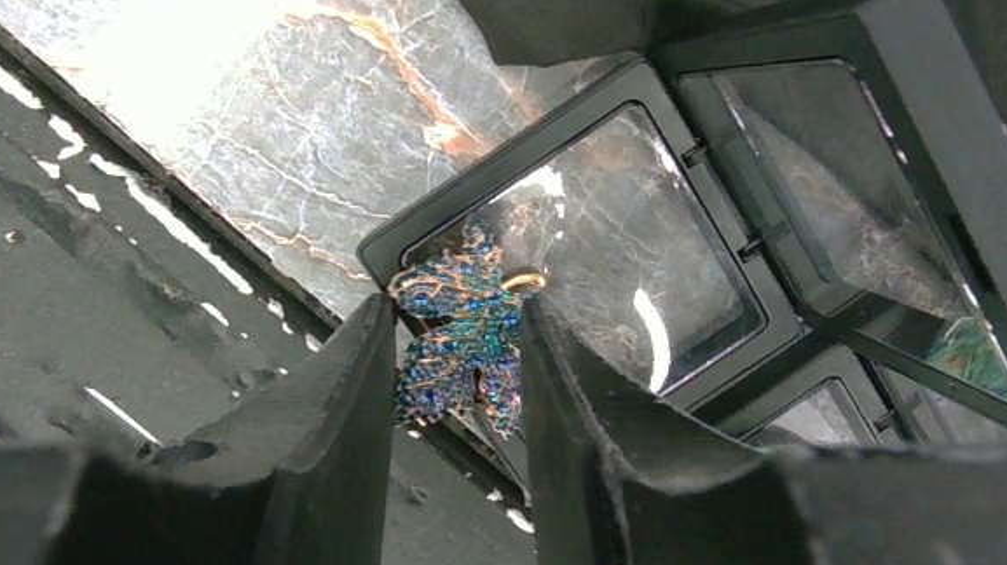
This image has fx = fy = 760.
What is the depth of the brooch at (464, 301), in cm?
14.9
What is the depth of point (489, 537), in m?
0.171
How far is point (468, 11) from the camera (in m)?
0.140
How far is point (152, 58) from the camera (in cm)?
14.7
